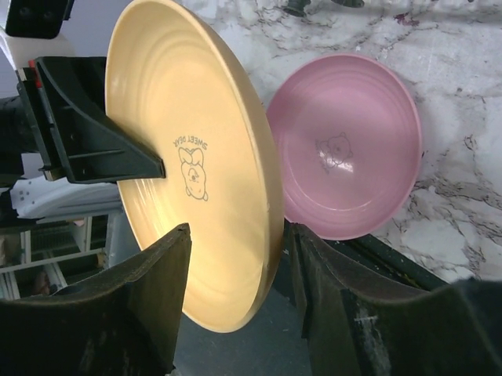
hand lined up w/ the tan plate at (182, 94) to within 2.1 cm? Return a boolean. false
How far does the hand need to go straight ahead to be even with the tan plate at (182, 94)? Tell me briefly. 8.9 cm or so.
